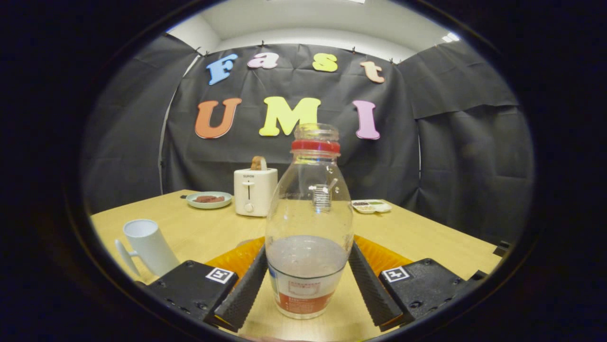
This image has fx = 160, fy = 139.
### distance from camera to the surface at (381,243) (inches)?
Roughly 11.9 inches.

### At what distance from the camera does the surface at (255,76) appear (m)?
It's 0.794 meters away.

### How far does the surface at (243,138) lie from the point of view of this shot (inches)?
It's roughly 31.2 inches from the lens.

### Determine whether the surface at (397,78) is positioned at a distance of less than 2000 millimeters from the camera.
Yes.

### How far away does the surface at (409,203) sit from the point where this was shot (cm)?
87.8 centimeters, roughly.

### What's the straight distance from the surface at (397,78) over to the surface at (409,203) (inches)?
About 44.0 inches, straight-line.

